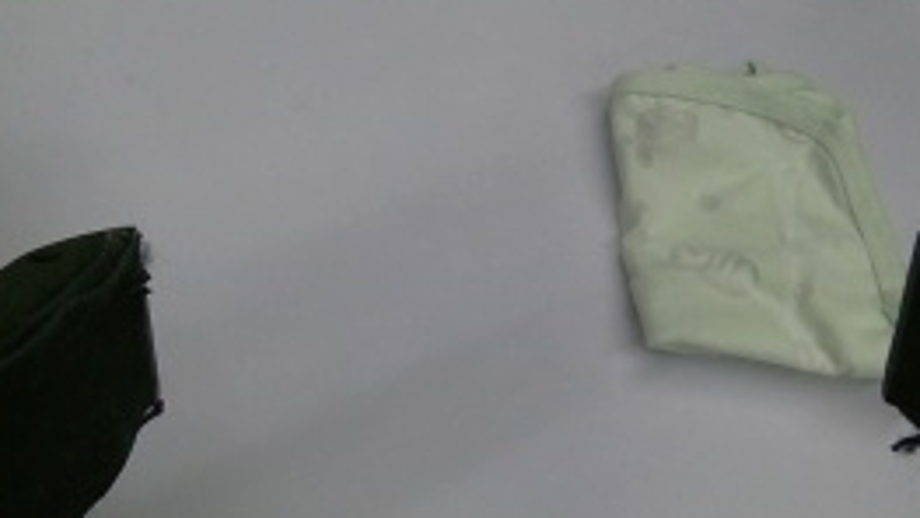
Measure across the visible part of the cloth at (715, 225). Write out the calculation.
Actual span ≈ 10.9 cm
Endpoints: (617, 229), (882, 219)
Span in pixels = √((882 − 617)² + (229 − 219)²) = 265 px
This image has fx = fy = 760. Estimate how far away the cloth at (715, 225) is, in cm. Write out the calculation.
Depth = focal length × actual span / span in pixels = 760 × 10.9 / 265 = 31.3 cm
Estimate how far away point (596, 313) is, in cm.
28.1
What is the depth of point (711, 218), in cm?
29.9
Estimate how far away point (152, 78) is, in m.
0.284
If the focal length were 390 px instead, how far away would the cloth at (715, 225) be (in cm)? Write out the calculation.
Depth = focal length × actual span / span in pixels = 390 × 10.9 / 265 = 16.0 cm
